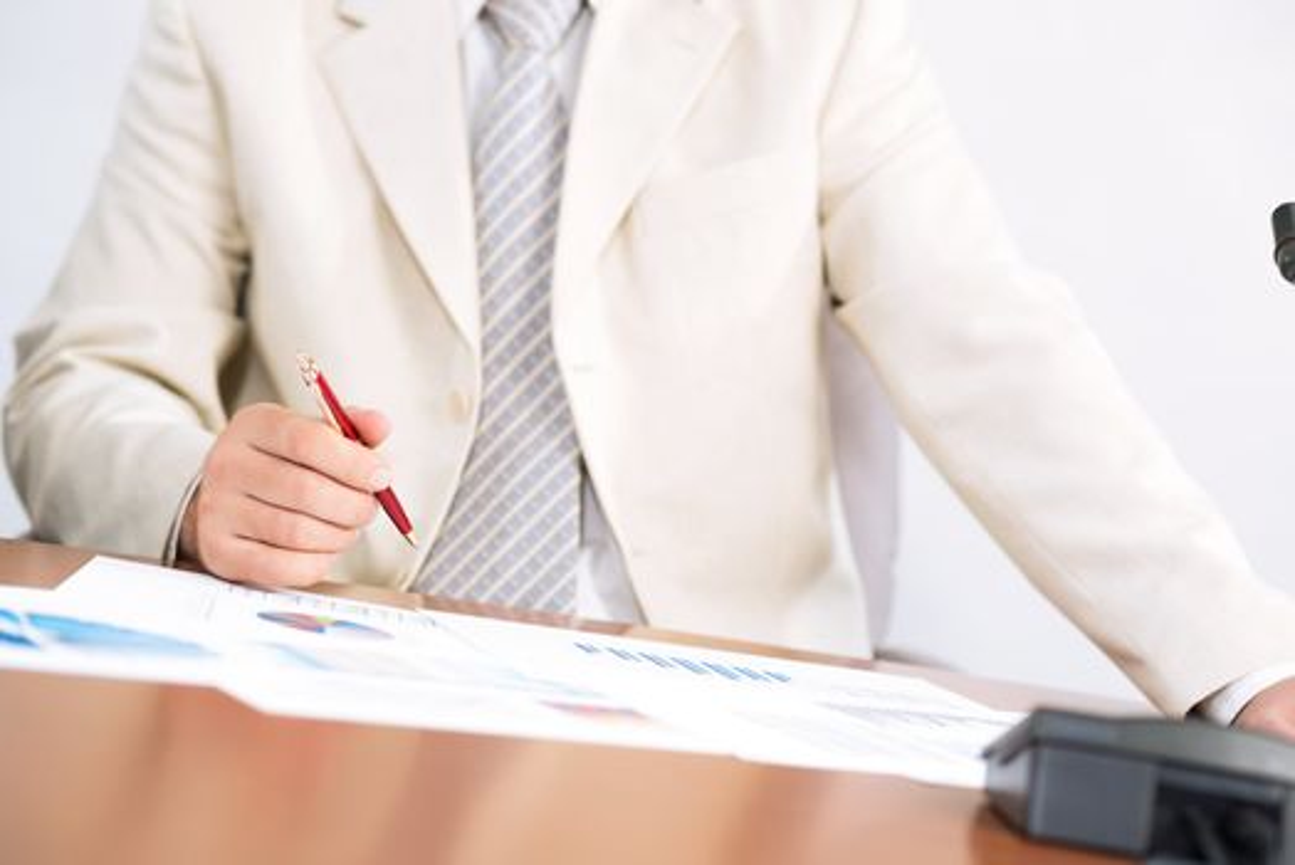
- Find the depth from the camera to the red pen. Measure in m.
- 1.31 metres
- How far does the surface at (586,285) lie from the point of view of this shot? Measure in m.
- 1.71 metres
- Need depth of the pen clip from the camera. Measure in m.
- 1.25 metres
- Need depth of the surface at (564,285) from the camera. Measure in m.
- 1.69 metres
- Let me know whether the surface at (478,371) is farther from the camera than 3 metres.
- no
